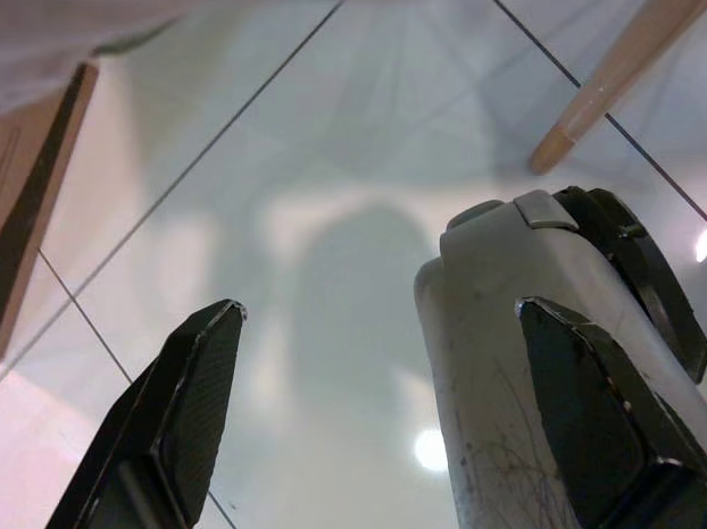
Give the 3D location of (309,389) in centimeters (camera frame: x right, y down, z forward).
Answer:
(-5.0, 14.3, 52.9)

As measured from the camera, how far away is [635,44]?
0.28 m

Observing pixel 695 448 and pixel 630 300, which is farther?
pixel 630 300

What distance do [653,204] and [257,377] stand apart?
450 millimetres

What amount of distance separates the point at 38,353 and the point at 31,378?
1.53 inches

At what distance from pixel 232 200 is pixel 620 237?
1.540ft

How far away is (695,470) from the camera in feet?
0.21

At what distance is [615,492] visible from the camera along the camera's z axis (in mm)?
73

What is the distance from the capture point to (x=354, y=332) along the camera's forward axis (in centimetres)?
51.3

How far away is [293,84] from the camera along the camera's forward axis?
20.69 inches

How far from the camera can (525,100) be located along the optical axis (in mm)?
456

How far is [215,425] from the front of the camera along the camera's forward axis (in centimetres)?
8.9

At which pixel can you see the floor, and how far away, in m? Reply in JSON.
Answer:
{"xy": [327, 221], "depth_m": 0.521}

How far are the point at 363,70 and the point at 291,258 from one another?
22.1 cm

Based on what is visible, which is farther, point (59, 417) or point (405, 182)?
point (59, 417)

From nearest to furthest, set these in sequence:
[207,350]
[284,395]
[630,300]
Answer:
[207,350] → [630,300] → [284,395]

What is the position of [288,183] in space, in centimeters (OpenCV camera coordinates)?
(-7.5, -9.3, 53.3)

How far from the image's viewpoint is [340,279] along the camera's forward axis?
20.40 inches
